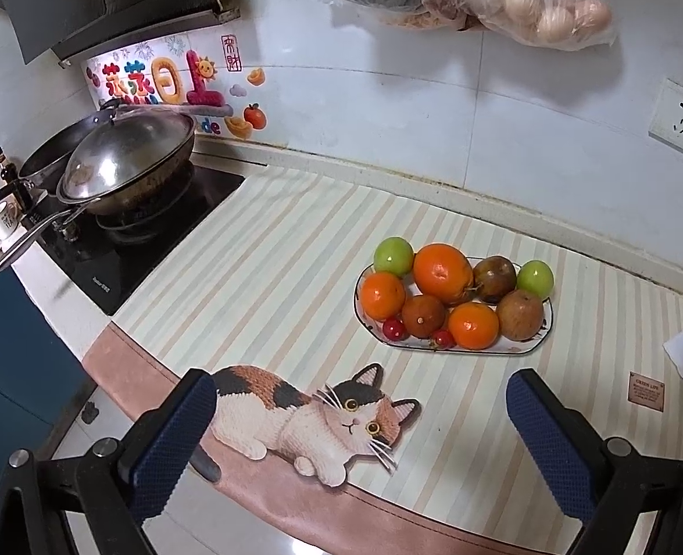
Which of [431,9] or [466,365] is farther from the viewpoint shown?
[466,365]

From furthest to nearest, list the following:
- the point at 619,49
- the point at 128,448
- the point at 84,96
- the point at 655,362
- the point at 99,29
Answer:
the point at 84,96
the point at 99,29
the point at 655,362
the point at 619,49
the point at 128,448

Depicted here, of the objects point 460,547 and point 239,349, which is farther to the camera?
point 239,349

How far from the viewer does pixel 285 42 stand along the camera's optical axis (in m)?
0.521

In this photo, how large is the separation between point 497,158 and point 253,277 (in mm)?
435

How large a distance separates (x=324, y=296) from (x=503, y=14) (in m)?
0.442

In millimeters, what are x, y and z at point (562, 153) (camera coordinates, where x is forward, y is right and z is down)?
(437, 331, -186)

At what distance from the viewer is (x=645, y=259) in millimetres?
454

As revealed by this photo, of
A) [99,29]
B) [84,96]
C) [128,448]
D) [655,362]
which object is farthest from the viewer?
[84,96]

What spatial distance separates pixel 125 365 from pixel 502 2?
2.255ft

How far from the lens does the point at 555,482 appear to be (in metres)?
0.070

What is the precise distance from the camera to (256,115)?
68.3 cm

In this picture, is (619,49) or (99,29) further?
(99,29)

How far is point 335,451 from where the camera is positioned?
0.375 meters

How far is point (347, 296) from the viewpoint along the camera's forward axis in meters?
0.515

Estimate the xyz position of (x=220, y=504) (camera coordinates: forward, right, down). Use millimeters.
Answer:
(960, -409, 754)

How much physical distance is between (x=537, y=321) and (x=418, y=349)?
0.512 ft

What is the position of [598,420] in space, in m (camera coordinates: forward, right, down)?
(0.347, 0.330, 0.190)

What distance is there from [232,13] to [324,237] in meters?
0.429

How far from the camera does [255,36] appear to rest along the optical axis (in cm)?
53.3

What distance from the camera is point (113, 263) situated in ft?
1.968

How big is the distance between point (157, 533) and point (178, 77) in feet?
4.598

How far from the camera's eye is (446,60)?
0.427m
